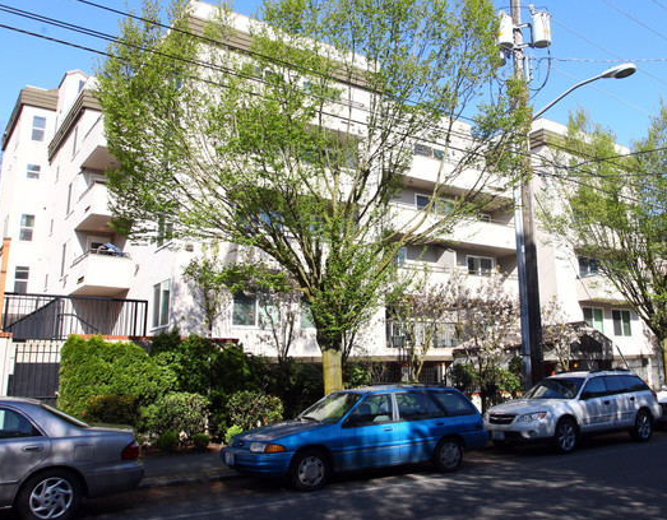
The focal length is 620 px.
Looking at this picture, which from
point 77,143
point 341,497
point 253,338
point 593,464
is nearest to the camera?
point 341,497

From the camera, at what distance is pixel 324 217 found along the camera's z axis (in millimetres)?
13234

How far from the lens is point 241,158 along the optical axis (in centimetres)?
1273

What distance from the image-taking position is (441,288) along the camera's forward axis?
2040 centimetres

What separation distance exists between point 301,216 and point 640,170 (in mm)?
12964

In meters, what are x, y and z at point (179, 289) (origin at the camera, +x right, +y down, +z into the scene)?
(-4.65, 0.90, 18.77)

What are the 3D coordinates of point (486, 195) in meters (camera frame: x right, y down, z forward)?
(3.80, -1.60, 15.16)

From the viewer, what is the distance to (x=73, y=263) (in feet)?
79.6

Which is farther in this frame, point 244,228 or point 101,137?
point 101,137

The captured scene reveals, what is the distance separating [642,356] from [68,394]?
29.5 m

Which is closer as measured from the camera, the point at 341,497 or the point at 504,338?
the point at 341,497

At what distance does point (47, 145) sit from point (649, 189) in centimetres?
3099

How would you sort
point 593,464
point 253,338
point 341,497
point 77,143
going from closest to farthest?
point 341,497 → point 593,464 → point 253,338 → point 77,143

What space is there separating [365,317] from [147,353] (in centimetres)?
566

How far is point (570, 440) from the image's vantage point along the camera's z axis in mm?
13179

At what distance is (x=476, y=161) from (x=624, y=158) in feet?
30.9

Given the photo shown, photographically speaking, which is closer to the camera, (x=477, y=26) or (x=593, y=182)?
(x=477, y=26)

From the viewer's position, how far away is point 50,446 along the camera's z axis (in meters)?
7.64

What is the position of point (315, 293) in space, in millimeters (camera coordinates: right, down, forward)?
(-389, 735, 13539)

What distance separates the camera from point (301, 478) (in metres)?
9.50

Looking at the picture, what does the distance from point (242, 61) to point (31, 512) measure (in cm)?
987

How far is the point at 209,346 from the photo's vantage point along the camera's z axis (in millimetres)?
15536

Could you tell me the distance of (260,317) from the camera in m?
19.3
